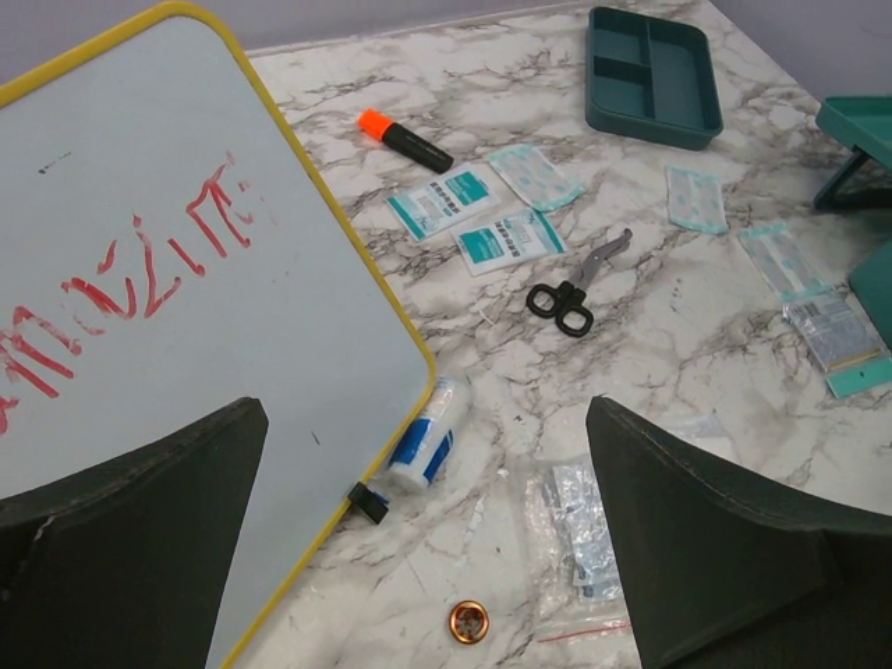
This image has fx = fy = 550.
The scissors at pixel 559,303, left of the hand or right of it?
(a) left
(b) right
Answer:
(b)
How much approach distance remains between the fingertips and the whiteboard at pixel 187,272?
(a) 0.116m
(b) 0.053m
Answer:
(a)
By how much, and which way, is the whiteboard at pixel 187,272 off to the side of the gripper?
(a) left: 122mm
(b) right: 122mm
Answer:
(a)
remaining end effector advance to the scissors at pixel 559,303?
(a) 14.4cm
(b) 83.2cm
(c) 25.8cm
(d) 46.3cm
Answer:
(c)
